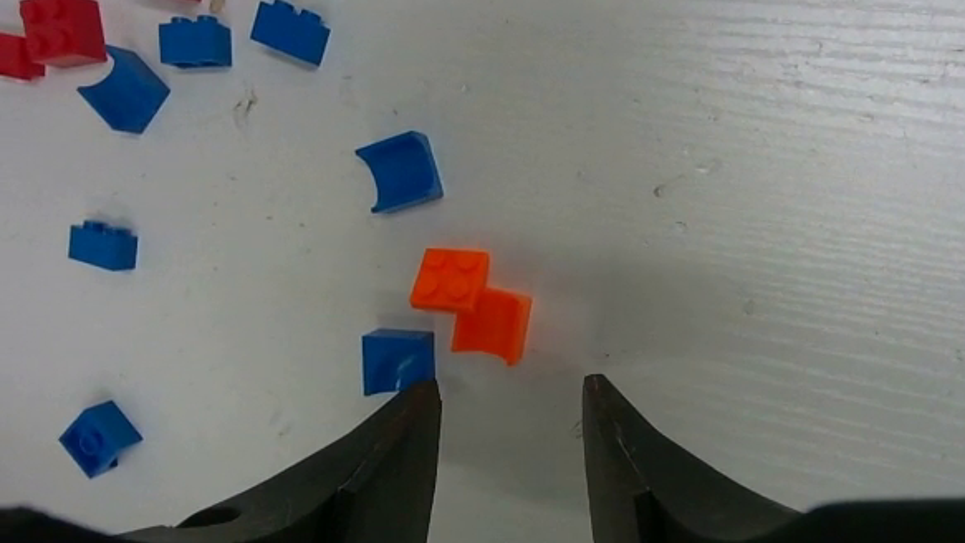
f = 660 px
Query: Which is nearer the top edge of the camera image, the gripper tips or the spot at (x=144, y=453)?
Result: The gripper tips are nearer the top of the camera image than the spot at (x=144, y=453).
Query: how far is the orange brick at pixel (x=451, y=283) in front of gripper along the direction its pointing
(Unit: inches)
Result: The orange brick at pixel (x=451, y=283): 0.9 inches.
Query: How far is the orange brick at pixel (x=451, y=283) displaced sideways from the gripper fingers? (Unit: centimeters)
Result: Best guess: 1.4 centimeters to the left.
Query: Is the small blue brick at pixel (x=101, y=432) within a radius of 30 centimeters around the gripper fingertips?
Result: Yes
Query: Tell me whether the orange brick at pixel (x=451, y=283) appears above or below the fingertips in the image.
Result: The orange brick at pixel (x=451, y=283) appears above the fingertips in the image.
